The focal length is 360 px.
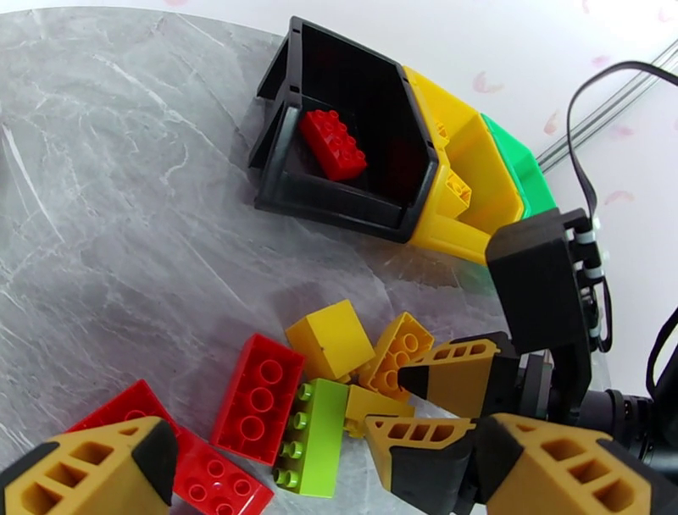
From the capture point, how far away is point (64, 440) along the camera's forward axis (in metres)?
0.062

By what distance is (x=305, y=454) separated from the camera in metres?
0.159

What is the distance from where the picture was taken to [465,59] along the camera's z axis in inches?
17.37

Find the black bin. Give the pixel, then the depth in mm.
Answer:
[339,207], 236 mm

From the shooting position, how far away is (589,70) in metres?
0.441

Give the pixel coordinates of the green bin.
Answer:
(513,165)

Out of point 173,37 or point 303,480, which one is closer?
point 303,480

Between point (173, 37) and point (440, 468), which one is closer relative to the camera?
point (440, 468)

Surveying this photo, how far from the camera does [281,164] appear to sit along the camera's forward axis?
0.205 m

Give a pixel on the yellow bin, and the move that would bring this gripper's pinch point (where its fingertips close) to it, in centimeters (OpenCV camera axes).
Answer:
(449,233), offset (9.4, -7.5, 18.7)

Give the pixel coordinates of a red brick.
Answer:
(333, 144)

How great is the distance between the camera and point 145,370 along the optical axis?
0.165 metres

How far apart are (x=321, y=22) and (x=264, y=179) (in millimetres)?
299

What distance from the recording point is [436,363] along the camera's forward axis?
19.7cm

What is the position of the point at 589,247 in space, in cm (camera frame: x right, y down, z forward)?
(10.6, -0.8, 11.5)

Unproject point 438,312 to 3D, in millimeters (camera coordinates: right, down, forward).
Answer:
(92, 40, 293)

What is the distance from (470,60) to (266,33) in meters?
0.305

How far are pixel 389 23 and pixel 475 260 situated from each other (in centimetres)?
32.4

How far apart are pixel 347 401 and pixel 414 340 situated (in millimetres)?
75

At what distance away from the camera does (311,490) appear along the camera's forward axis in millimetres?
150

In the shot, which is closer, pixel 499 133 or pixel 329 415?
pixel 329 415
